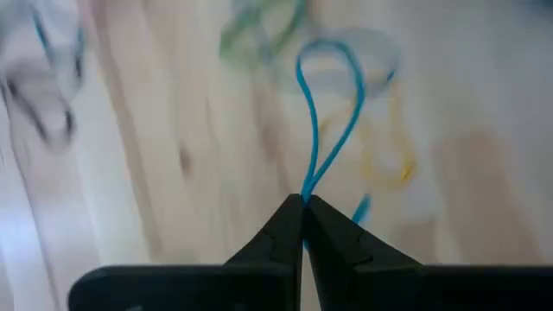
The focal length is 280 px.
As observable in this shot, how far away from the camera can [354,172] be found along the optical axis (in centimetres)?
19.6

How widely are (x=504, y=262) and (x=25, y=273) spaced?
365 millimetres

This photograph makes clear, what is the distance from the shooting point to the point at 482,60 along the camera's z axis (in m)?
0.186

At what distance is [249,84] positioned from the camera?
0.209 meters

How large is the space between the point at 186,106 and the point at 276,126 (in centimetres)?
7.3

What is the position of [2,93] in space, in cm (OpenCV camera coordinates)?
(-24.0, -5.6, 24.1)

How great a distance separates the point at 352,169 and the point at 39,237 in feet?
0.857

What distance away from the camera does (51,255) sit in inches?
9.05

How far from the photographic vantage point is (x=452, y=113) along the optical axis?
188 millimetres

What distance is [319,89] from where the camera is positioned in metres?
0.201

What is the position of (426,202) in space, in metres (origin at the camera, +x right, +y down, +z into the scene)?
(0.100, 0.030, 0.189)

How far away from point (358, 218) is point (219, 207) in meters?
0.101

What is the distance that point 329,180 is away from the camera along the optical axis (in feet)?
0.651

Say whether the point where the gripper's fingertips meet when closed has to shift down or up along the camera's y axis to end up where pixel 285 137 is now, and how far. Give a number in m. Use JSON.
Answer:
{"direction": "up", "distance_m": 0.034}

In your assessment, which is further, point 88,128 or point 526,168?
point 88,128

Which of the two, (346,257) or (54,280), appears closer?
(346,257)

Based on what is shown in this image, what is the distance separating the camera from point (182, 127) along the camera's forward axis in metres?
0.216

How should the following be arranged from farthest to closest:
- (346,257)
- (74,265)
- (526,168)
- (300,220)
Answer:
1. (74,265)
2. (526,168)
3. (300,220)
4. (346,257)

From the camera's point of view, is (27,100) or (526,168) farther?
(27,100)

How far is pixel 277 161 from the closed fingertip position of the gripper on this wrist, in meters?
0.097

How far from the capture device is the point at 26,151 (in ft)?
0.774

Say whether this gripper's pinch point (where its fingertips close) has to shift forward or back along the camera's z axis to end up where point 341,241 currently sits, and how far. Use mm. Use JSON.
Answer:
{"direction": "back", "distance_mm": 41}

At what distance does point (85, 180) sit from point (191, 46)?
0.456ft

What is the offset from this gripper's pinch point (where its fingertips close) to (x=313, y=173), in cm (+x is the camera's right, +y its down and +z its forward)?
(1.4, -0.8, 9.1)

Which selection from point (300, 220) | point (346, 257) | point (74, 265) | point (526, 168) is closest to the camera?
point (346, 257)

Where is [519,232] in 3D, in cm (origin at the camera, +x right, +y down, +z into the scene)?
(15.7, 4.9, 18.0)

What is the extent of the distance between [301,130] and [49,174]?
21.3 cm
